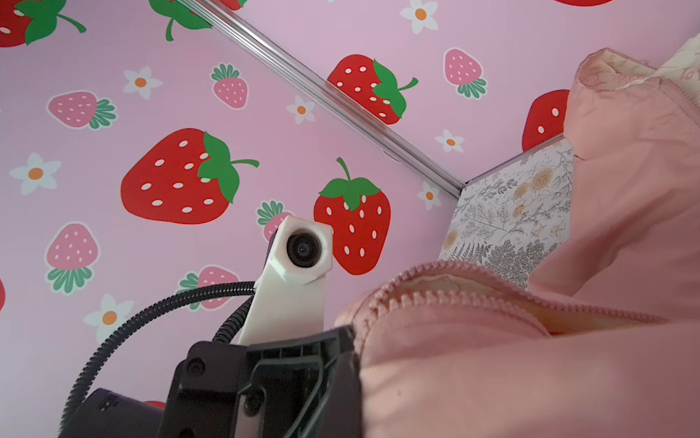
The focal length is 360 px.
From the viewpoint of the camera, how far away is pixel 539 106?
570 millimetres

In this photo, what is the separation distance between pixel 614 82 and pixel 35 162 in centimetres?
84.4

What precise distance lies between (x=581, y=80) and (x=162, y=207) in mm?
664

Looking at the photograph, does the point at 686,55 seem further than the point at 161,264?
No

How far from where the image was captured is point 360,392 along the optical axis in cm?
8.5

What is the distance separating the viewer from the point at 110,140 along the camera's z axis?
2.100 ft

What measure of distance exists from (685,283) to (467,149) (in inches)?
20.40

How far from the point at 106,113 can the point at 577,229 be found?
2.472ft

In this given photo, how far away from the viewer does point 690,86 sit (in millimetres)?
318

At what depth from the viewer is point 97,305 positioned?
1.944ft

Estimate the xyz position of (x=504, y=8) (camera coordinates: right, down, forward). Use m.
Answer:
(0.217, -0.278, 0.467)

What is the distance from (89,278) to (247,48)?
0.496m

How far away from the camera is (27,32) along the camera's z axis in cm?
62.5

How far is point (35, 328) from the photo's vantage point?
22.18 inches

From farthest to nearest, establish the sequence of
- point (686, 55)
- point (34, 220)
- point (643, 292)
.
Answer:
point (34, 220) > point (686, 55) > point (643, 292)

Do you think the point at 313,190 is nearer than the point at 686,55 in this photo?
No

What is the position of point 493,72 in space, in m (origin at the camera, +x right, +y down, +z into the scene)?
(0.237, -0.226, 0.559)

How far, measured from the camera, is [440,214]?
0.834m

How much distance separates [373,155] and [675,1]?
549mm

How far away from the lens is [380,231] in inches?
30.50

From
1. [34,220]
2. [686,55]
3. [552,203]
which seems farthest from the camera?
[34,220]

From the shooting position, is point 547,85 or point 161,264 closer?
point 547,85

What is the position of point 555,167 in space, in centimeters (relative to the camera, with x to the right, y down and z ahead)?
(31.2, -7.4, 52.7)
